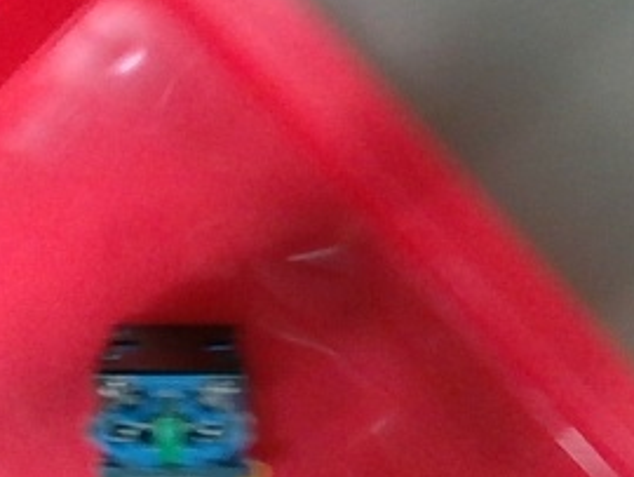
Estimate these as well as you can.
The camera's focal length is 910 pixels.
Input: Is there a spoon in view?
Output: No, there is no spoon in view.
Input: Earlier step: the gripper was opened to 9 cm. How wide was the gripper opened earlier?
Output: It was opened to 9 cm.
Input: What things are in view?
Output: A red plastic container and a small blue, black and green object on a grey background.
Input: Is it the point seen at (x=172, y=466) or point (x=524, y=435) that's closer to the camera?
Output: the point seen at (x=172, y=466)
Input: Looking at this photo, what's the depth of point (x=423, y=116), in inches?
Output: ~8.4 in
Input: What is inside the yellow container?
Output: The container is red, with a small blue and black object in it.
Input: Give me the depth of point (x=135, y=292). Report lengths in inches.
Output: ~8.7 in
